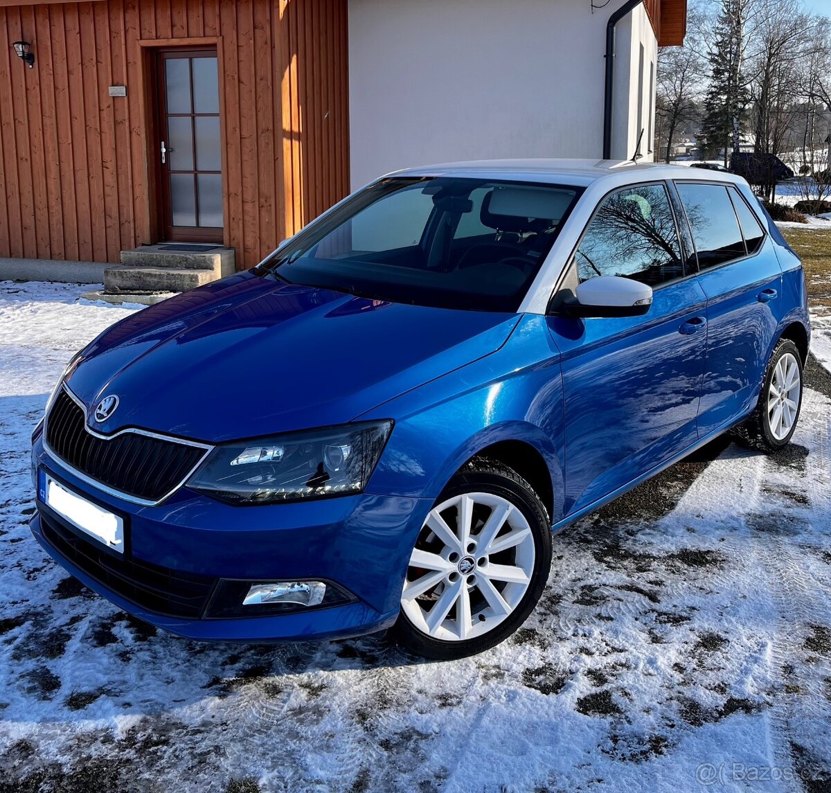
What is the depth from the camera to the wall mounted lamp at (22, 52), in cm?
1057.8
